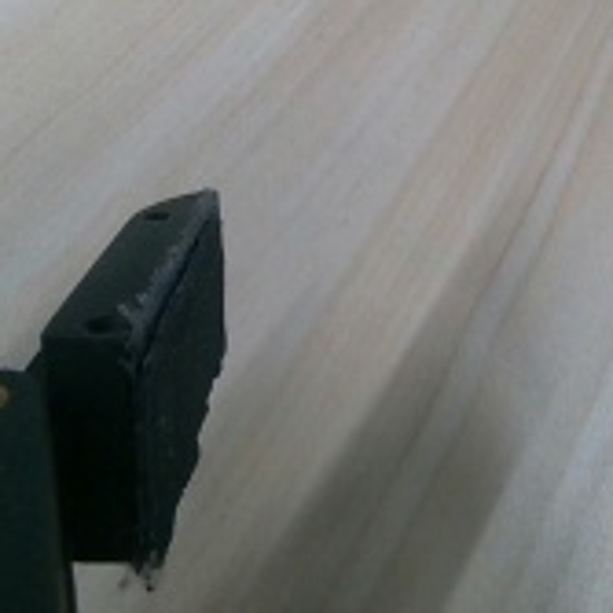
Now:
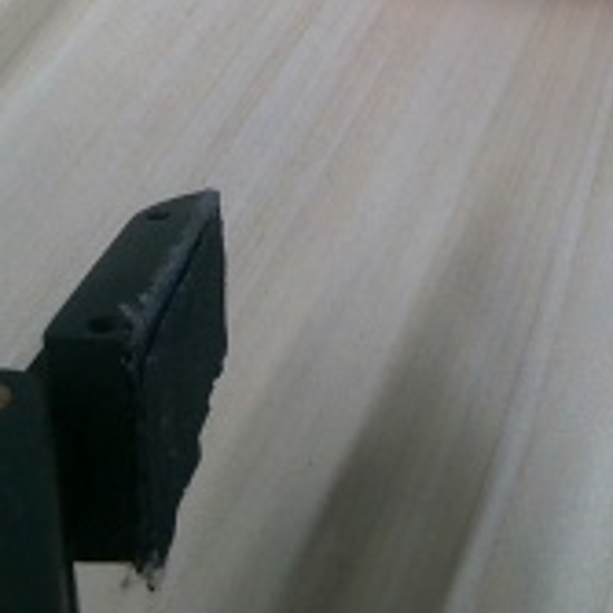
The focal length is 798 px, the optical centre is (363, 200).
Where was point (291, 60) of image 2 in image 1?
out of view
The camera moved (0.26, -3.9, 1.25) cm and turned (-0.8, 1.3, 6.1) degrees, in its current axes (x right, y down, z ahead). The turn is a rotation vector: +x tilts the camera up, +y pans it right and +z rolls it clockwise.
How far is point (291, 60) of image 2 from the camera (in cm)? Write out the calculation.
Same point in image 1: out of view, so can't triangulate
Estimated depth ~ 15.8 cm
